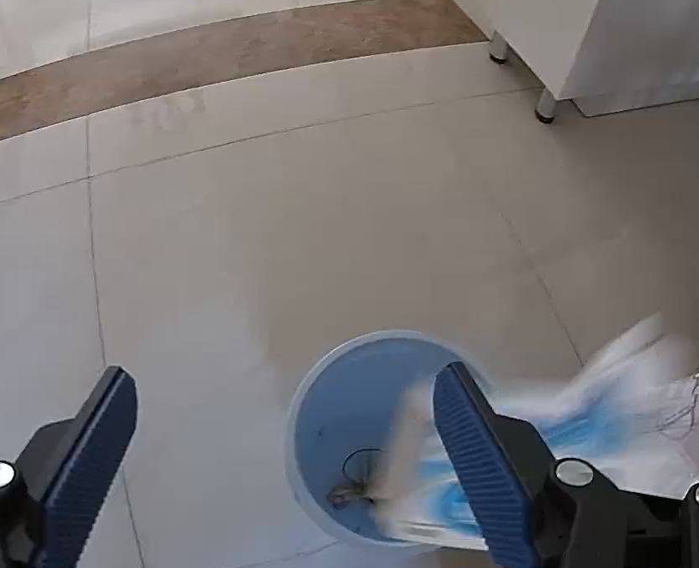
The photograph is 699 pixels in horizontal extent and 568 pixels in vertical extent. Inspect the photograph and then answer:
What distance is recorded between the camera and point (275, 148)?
40.19 inches

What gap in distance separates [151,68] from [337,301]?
76.5cm

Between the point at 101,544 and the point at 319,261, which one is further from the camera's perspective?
the point at 319,261

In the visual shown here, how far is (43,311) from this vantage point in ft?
2.61

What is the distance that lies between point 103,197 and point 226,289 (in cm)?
33.2

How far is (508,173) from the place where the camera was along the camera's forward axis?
1.04 metres

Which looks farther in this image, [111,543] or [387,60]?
[387,60]

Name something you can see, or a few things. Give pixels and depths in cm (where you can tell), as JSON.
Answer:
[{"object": "round light-blue bin", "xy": [324, 408], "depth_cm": 62.1}, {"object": "blurred white-and-blue wrapper", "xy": [581, 417]}]

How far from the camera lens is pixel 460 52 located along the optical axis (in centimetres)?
123.8

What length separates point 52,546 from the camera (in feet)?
0.20

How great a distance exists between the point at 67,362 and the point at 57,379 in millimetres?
35

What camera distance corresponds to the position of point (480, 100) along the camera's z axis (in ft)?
3.77

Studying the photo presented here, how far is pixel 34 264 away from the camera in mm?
835

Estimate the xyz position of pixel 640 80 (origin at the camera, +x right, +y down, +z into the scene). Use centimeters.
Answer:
(76.4, -49.4, 109.6)

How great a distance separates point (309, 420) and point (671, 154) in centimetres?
116.6

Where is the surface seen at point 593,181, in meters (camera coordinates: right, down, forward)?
(0.559, -0.219, 1.061)

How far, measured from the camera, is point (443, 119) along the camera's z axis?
1.10m

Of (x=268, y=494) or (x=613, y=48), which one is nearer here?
(x=268, y=494)
